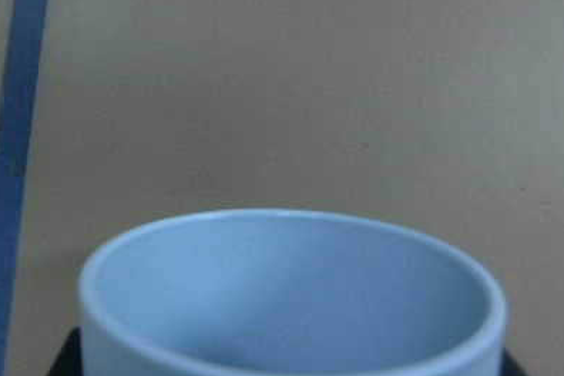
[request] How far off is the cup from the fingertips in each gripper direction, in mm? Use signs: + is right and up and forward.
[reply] -7, 6, -2
